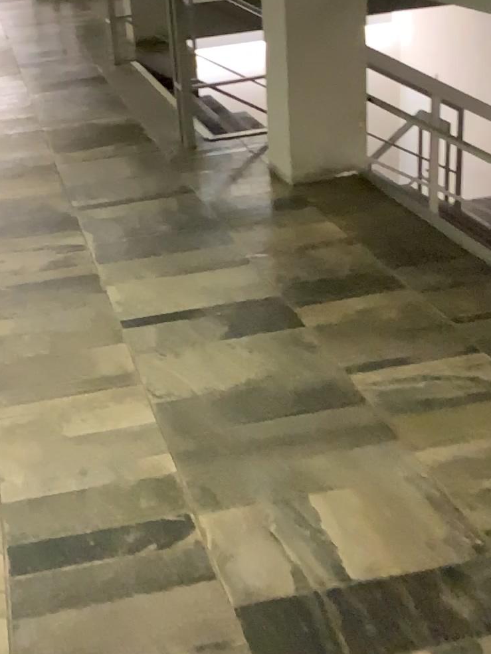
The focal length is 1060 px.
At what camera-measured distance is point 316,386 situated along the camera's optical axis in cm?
303

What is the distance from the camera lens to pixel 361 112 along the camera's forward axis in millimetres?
4885

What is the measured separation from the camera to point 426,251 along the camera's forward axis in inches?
157

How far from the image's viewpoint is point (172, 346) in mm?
3346

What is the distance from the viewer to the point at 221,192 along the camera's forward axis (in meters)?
4.82

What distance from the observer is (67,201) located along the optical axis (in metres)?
4.82

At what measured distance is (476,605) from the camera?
6.93ft

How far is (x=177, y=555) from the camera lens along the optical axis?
232cm

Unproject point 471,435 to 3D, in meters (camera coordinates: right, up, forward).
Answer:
(0.57, -0.28, 2.72)

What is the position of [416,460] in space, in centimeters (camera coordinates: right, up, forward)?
(42, -33, 263)

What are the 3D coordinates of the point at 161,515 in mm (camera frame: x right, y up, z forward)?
(-197, -447, 2473)

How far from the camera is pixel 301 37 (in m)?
4.77
